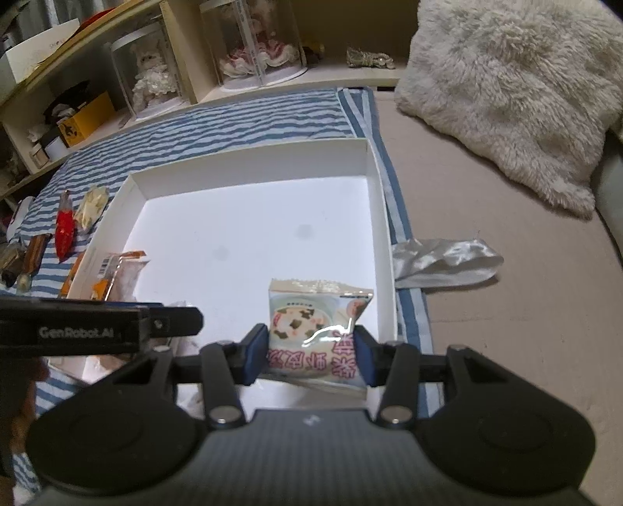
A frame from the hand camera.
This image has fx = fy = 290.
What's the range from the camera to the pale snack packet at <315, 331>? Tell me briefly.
Maybe 5.5 inches.
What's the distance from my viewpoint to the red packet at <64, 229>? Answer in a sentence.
I'd say 12.4 inches.
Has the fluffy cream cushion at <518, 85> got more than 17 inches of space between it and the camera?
No
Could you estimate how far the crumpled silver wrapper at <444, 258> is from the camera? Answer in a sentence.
I'd say 9.9 inches.
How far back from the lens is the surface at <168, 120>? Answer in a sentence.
It's 19.4 inches away.
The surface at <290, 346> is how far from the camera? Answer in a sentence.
It's 5.4 inches away.
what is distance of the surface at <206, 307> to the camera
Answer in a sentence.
That's 10.0 inches.
